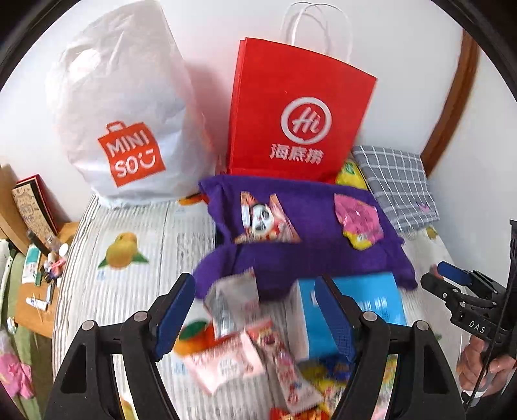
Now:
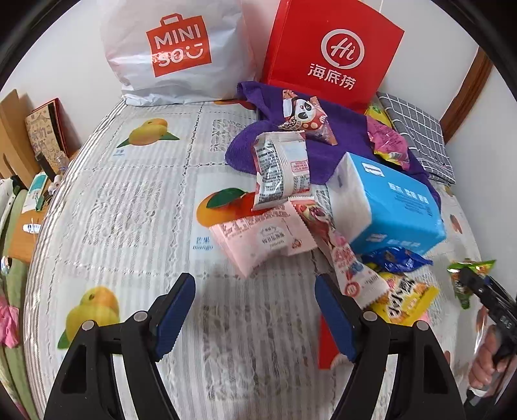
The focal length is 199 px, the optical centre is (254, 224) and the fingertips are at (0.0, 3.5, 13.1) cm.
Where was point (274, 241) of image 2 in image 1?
[229, 370]
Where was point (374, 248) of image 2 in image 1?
[326, 355]
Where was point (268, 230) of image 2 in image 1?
[225, 362]
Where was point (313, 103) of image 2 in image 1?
[272, 206]
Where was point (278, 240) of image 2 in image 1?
[232, 370]
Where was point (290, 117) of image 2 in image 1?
[249, 229]
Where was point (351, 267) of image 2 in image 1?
[293, 384]
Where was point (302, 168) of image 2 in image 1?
[251, 307]
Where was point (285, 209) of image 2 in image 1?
[240, 338]
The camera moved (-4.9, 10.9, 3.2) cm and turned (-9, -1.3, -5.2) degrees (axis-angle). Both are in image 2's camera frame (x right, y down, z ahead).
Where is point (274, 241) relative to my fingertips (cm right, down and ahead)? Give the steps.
Same point in image 1: (229, 370)
Lens distortion: too large to triangulate
Depth by eye: about 15.3 cm
Right of the camera = (x - centre x) * depth / focal length = (274 - 254) * 15.3 / 199 = 1.5 cm
Down from the camera = (y - centre y) * depth / focal length = (241 - 224) * 15.3 / 199 = 1.3 cm
From the fingertips = (right, down, depth) - fingertips = (1.5, 1.3, 15.3) - (0.0, 3.5, 13.1) = (1.5, -2.2, 2.2) cm
Between the fingers? no
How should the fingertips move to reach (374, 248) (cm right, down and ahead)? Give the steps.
Same point in image 1: (326, 355)
Lens distortion: too large to triangulate
Depth by eye: about 17.6 cm
Right of the camera: about 12.3 cm
Down from the camera: about 2.5 cm
From the fingertips = (right, down, depth) - fingertips = (12.3, 2.5, 17.6) - (0.0, 3.5, 13.1) = (12.3, -1.0, 4.5) cm
Between the fingers? no
